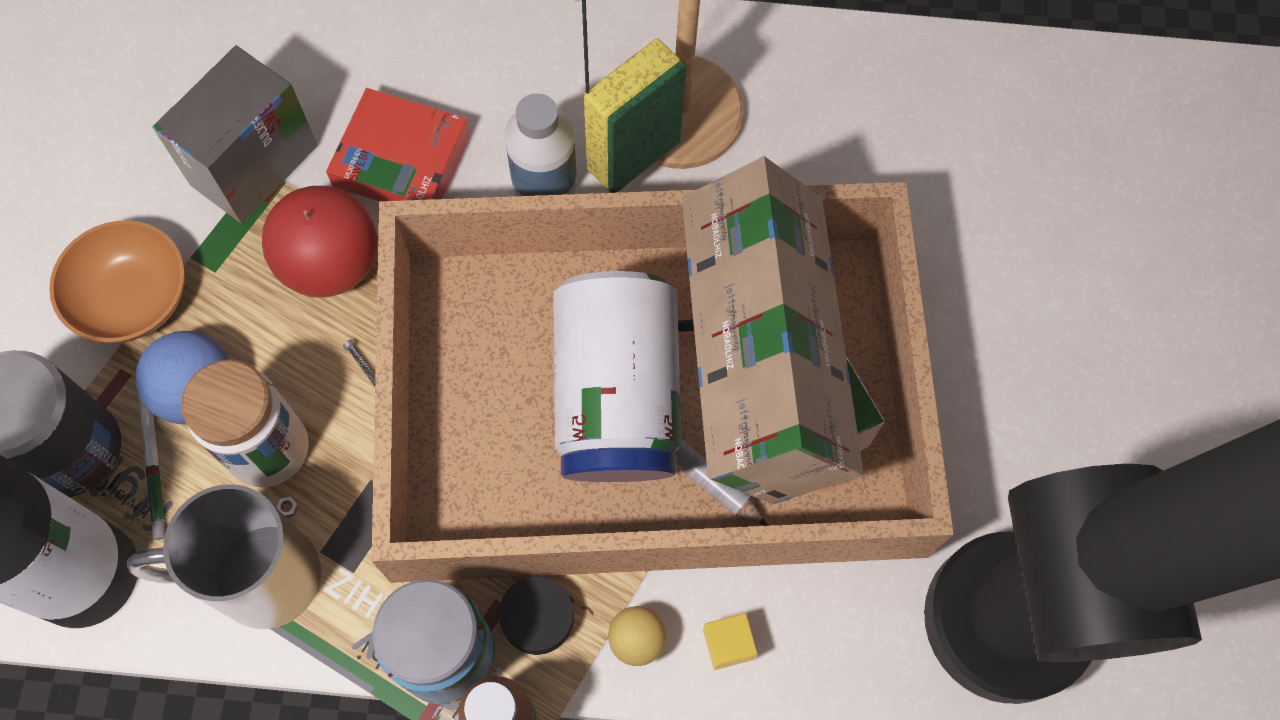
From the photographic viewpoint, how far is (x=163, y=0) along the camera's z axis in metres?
1.082

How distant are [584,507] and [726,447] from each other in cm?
16.2

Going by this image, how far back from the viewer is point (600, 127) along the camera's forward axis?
91.1 centimetres

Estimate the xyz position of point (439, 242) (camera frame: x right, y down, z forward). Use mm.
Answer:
(-150, -88, 976)

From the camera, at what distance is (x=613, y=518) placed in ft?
3.054

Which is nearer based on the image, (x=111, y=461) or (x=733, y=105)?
(x=111, y=461)

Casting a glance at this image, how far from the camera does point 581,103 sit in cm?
105.4

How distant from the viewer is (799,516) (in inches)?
36.74

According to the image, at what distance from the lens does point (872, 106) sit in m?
1.057

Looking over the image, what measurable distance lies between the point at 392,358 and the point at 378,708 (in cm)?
97.6

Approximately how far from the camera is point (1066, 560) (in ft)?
2.301

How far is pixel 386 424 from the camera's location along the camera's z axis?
0.877m

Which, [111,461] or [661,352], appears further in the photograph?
[111,461]

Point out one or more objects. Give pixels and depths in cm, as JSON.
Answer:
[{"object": "bolt", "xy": [359, 359], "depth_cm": 96.5}, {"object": "bowl", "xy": [117, 282], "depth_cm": 98.7}]

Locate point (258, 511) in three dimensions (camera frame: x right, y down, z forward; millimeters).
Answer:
(-257, 102, 880)

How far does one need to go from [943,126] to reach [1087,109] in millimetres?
120

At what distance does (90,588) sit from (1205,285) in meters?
0.835
